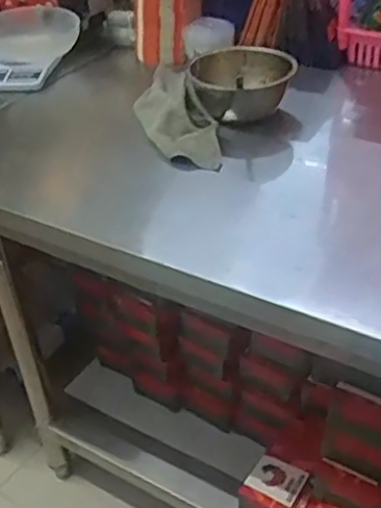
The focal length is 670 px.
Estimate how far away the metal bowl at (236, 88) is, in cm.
107.7
